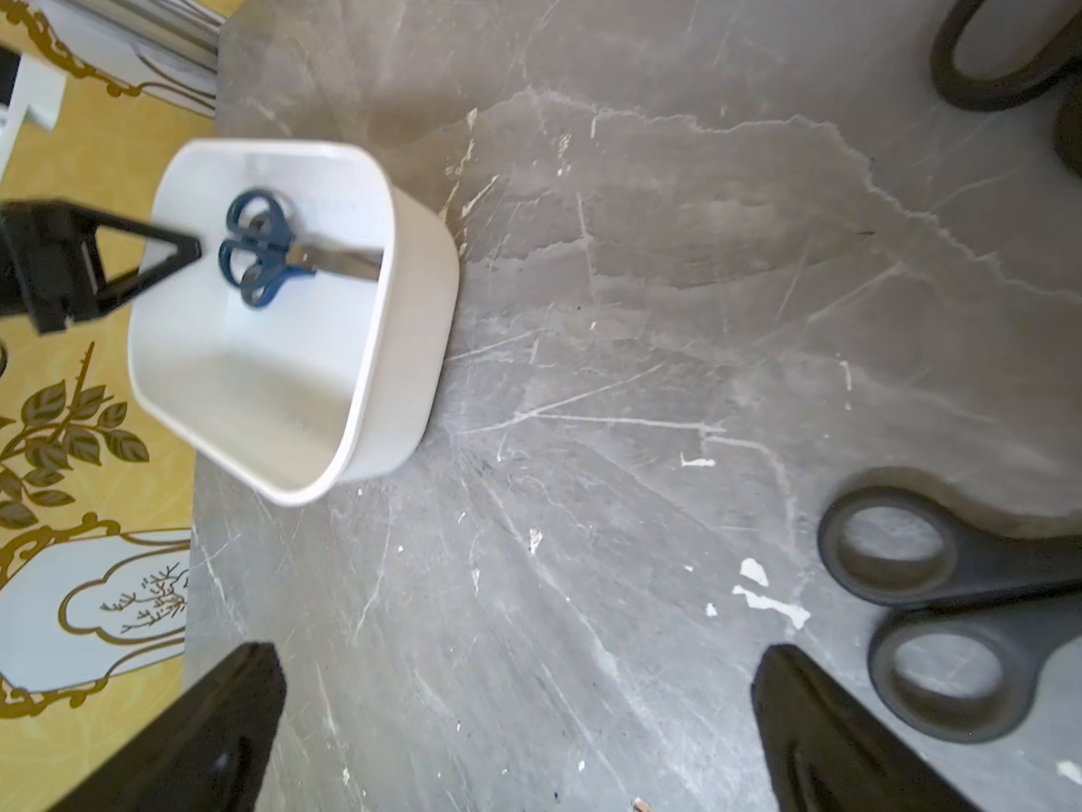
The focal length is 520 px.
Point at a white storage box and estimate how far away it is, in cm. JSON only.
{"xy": [295, 386], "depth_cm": 34.9}
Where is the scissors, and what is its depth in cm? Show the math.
Position in the image: (1008, 593)
Edge pixels: (996, 738), (1023, 540)
Size in the image = √((1023 − 996)² + (738 − 540)²) = 200 px
Actual size ≈ 5.1 cm
Depth = focal length × actual size / size in the image = 520 × 5.1 / 200 = 13.3 cm
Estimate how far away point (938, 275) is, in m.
0.15
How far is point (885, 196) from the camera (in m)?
0.17
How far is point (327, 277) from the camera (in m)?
0.34
